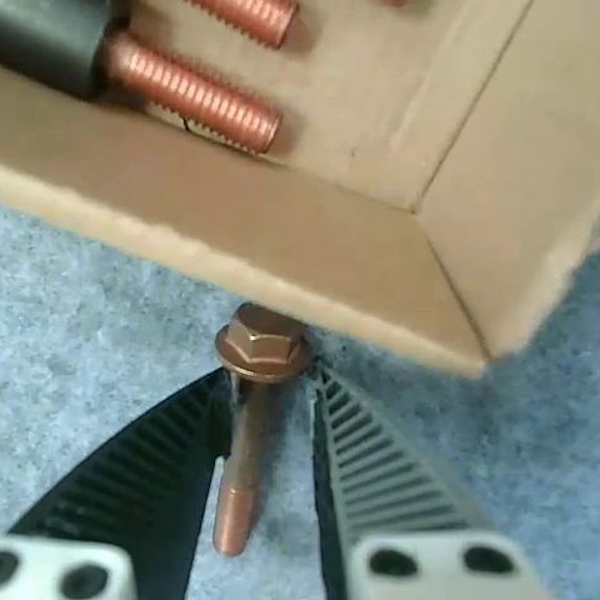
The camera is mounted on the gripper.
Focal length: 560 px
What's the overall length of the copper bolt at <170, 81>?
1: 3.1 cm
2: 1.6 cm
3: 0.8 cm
1
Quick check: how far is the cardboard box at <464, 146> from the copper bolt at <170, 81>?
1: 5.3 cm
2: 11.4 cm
1
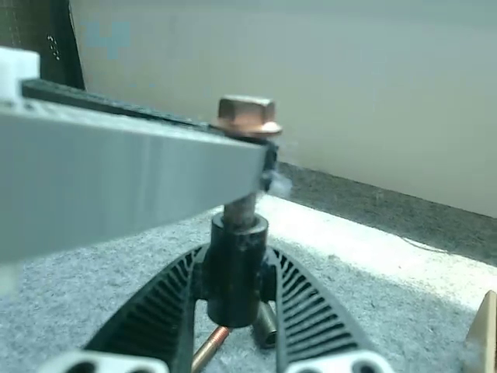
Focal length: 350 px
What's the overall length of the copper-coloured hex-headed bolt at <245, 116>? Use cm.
1.6 cm
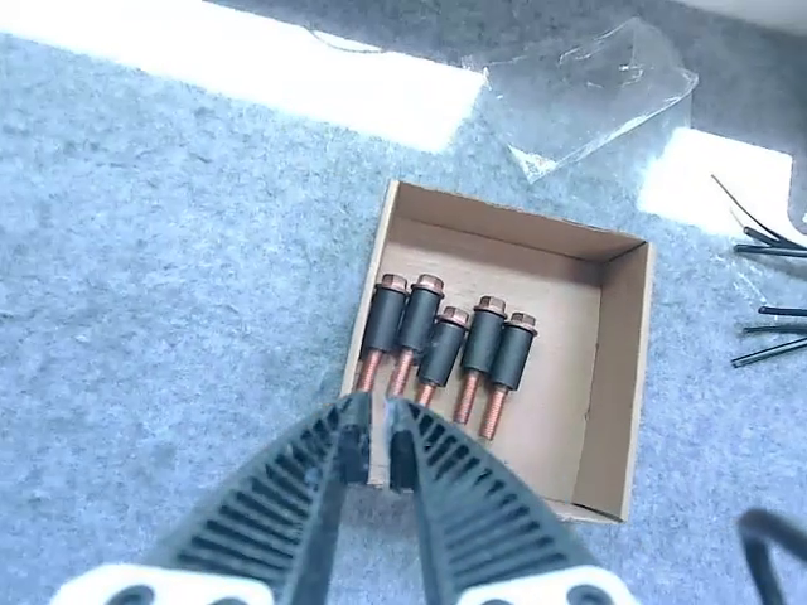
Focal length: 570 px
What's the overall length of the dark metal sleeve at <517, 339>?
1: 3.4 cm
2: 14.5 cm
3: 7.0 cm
1
